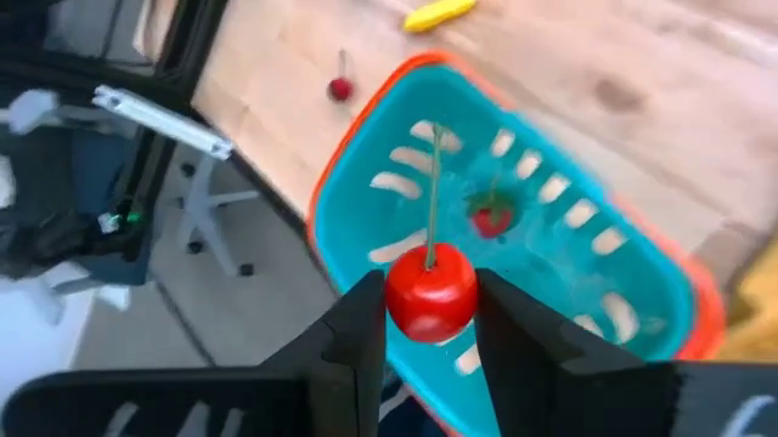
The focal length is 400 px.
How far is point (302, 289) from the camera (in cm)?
157.1
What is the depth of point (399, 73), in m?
0.26
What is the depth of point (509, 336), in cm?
7.5
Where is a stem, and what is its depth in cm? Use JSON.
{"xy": [435, 126], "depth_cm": 30.5}
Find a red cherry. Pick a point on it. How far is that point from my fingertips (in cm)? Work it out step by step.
Where the fingertips would meet: pixel (434, 286), depth ≈ 10.9 cm
Red cherry: pixel (430, 295), depth ≈ 9.2 cm
Ahead = object depth − fingertip depth = 9.2 − 10.9 = -1.7 cm
Right of the fingertips ≈ -0.2 cm
Down from the fingertips ≈ -0.1 cm
Total distance = √(ahead² + right² + down²) = √((-1.7)² + (-0.2)² + (-0.1)²) = 1.7 cm
